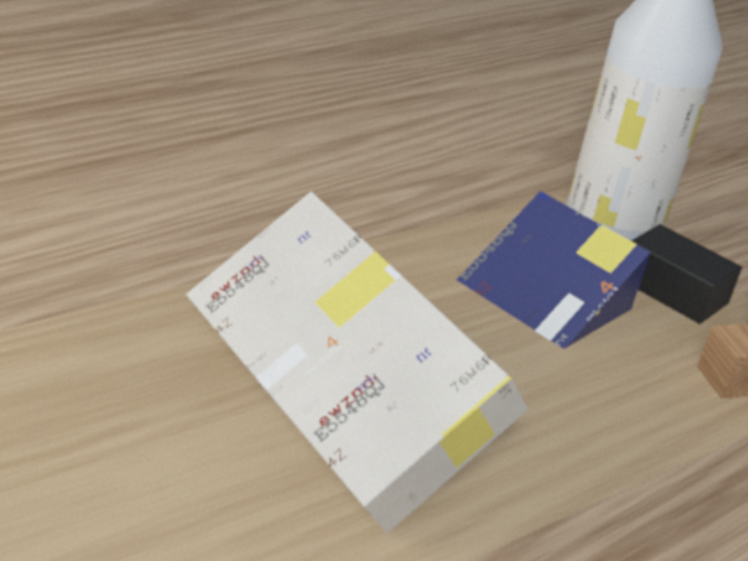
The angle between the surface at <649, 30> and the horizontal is 62°.
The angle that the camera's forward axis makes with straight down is 57°.
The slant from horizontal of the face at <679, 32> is 62°.
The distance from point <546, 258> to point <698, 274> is 4 inches.
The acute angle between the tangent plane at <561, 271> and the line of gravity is 59°.
